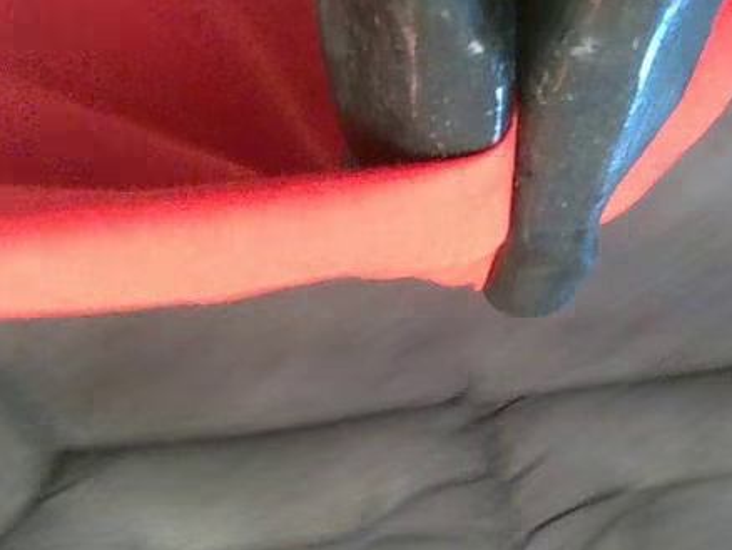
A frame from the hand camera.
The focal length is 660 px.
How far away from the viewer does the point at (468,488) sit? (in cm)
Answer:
74.5cm.
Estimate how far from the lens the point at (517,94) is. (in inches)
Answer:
It's 2.4in away.
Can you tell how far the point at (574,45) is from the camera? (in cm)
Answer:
5.5cm or so.
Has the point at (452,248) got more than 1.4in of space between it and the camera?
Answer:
yep
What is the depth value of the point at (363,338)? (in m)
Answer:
That's 0.626m.
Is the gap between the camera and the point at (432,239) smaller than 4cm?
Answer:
nope
